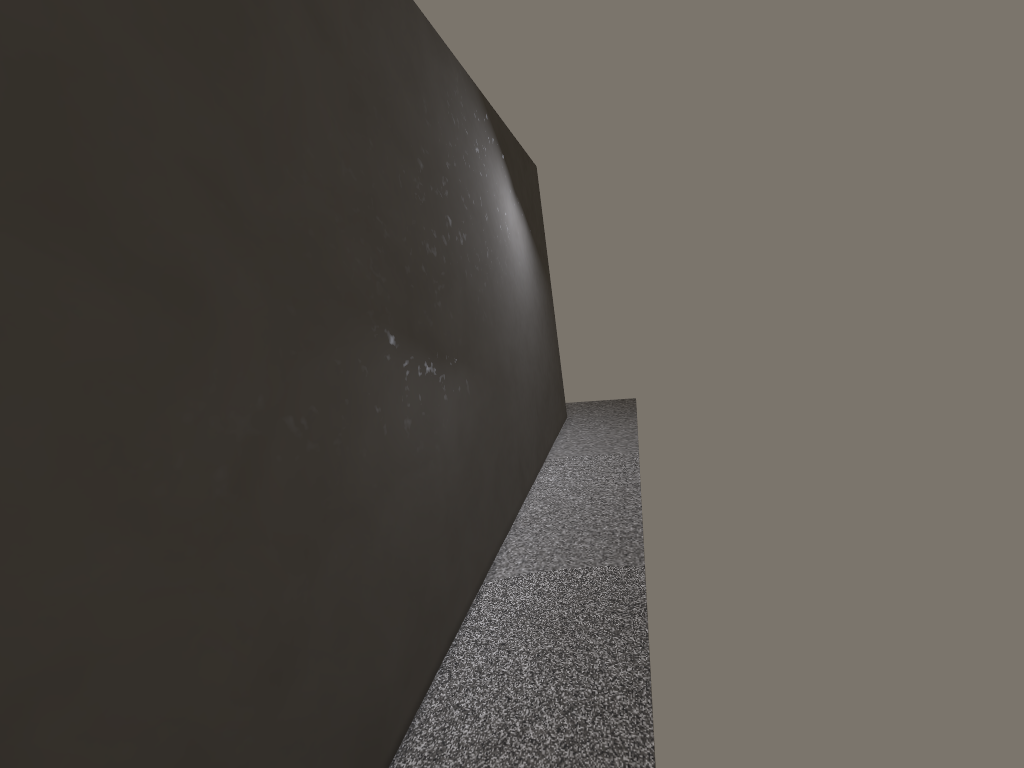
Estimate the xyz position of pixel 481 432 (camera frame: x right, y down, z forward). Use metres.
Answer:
(-0.156, 0.248, 2.019)

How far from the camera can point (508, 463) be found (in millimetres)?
2378

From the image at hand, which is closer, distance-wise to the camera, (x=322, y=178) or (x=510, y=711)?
(x=322, y=178)

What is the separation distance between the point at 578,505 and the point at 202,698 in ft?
6.630

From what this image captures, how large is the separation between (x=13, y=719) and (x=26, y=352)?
46.7cm

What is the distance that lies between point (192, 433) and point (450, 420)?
1033mm

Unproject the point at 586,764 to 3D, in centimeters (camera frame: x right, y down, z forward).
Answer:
(20.5, 104.7, 108.7)

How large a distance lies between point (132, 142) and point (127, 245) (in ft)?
0.599

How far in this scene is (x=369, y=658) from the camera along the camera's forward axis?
1.112m

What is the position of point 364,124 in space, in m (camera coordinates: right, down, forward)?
(-0.483, -0.850, 1.294)

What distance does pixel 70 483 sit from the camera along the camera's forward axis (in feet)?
1.851

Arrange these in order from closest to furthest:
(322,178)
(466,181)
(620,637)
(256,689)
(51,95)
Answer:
(51,95) → (256,689) → (322,178) → (620,637) → (466,181)

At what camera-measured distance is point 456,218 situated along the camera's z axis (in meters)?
1.941

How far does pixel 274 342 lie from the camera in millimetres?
903

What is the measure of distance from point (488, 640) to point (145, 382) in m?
1.439

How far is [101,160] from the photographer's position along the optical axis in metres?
0.629

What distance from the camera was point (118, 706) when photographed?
594 mm

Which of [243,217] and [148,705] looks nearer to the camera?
[148,705]

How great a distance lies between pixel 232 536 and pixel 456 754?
3.140 feet

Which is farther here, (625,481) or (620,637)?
(625,481)

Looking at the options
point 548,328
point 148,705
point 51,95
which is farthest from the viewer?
point 548,328

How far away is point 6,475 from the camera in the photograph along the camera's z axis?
0.508m

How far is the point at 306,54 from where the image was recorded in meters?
1.072
